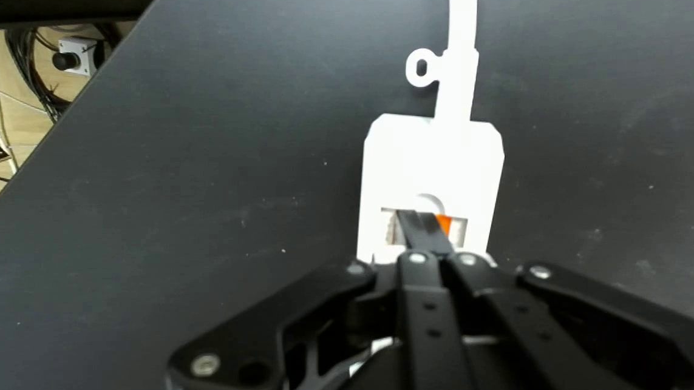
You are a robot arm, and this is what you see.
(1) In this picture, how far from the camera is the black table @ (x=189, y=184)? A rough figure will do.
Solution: Its depth is about 9 in.
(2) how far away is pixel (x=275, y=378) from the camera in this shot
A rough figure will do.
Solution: It's roughly 3 in from the lens.
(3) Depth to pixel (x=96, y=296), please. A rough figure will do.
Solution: Approximately 11 in.
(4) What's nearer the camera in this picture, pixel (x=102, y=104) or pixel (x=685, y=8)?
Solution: Pixel (x=685, y=8) is closest.
